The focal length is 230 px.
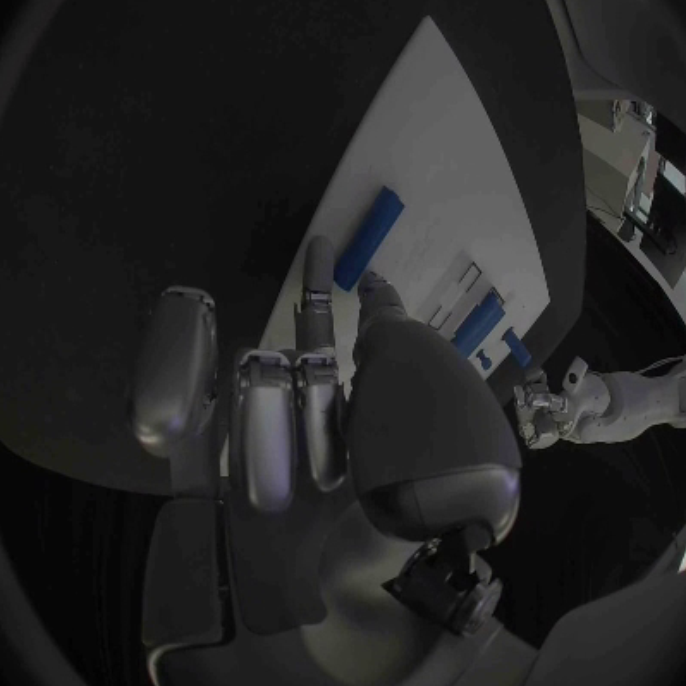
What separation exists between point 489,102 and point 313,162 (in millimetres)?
124

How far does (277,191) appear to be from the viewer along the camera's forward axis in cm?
10.3

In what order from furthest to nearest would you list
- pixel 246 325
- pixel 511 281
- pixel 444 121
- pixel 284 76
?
pixel 511 281
pixel 246 325
pixel 444 121
pixel 284 76

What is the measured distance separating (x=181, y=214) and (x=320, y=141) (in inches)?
2.97

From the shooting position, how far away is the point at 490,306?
176mm

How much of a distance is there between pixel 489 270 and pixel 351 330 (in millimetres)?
141

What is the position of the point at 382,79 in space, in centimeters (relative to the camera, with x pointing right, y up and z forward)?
(2.0, 10.3, 8.3)

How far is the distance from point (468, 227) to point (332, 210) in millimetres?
109

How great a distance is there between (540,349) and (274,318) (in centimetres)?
60.7

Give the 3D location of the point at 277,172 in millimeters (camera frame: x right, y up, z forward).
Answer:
(-32, 66, 98)

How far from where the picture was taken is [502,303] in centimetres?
19.2

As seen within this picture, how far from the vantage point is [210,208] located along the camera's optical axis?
9.6 centimetres

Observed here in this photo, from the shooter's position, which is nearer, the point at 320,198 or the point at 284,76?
the point at 284,76

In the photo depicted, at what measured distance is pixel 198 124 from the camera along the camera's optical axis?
7.2 cm

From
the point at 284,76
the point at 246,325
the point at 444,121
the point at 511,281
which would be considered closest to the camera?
the point at 284,76

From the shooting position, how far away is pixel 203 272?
11.4 centimetres

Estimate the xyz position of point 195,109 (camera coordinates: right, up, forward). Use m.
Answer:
(-0.065, 0.081, 0.068)

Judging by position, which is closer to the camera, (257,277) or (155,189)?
(155,189)

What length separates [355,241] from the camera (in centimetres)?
12.3

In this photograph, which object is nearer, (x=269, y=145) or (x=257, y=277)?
(x=269, y=145)

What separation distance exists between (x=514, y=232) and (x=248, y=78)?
0.754 ft

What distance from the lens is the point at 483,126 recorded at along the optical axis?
109 millimetres

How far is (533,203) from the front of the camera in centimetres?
16.3
